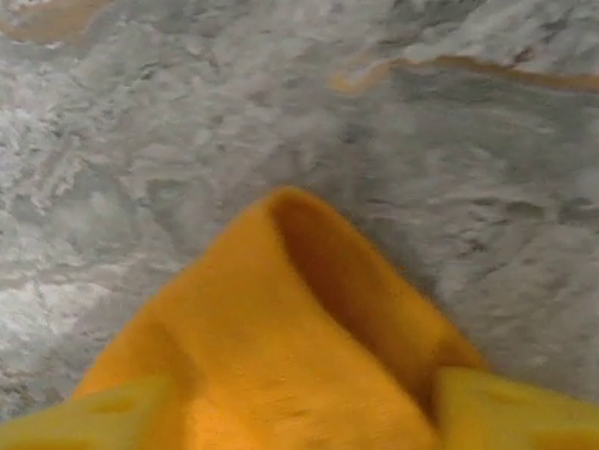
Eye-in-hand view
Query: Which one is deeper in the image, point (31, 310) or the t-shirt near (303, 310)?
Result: point (31, 310)
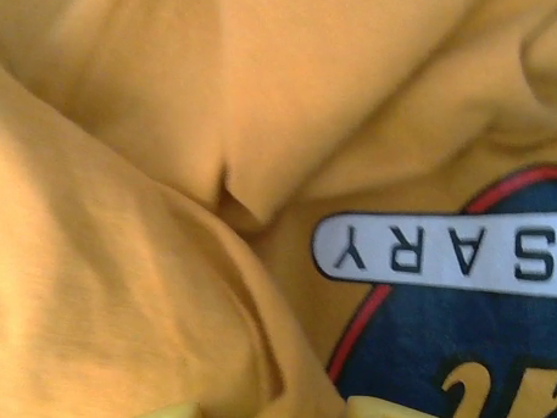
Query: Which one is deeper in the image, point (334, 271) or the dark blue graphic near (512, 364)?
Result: point (334, 271)
